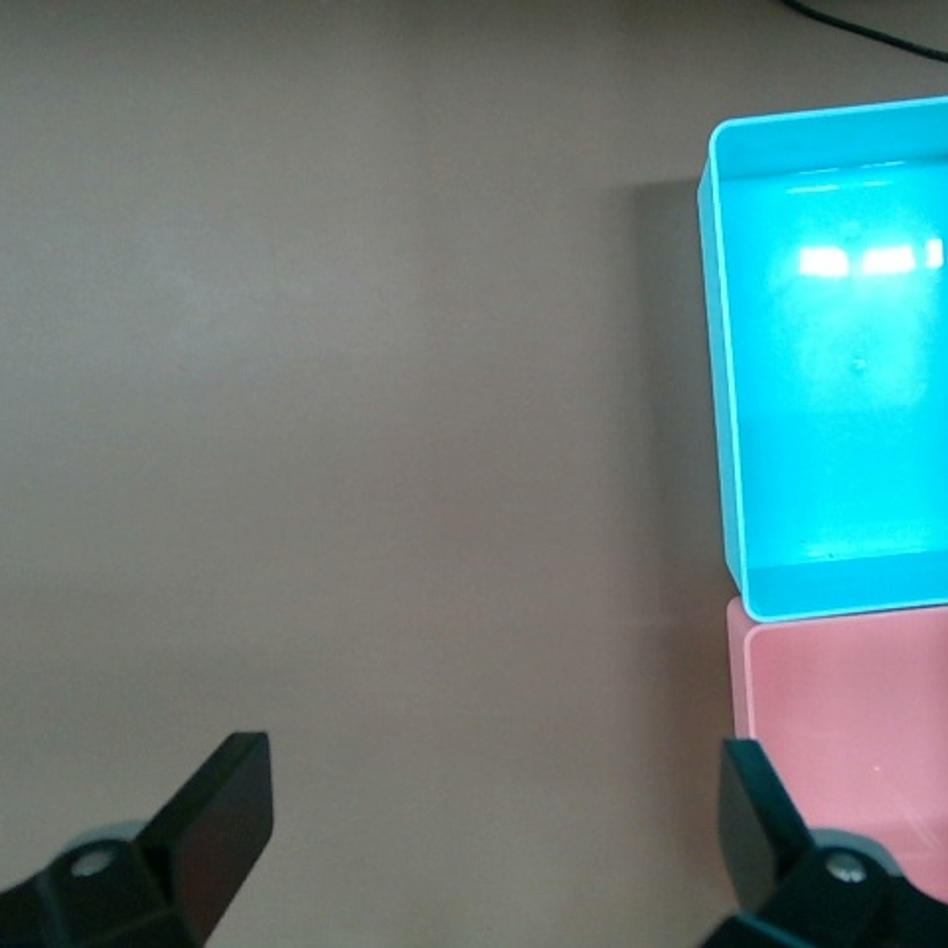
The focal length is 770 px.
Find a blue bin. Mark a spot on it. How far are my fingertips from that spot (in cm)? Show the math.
Where the fingertips would meet: pixel (501, 755), depth ≈ 16.4 cm
Blue bin: pixel (905, 251), depth ≈ 57.7 cm
Forward = object depth − fingertip depth = 57.7 − 16.4 = 41.3 cm
Right of the fingertips ≈ 27.9 cm
Down from the fingertips ≈ -23.1 cm
Straight-line distance = √(forward² + right² + down²) = √(41.3² + 27.9² + (-23.1)²) = 54.9 cm
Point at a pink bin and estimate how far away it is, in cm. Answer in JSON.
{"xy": [935, 731], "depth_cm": 61.9}
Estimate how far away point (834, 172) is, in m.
0.570
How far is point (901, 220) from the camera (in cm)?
57.4
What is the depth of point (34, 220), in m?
0.581
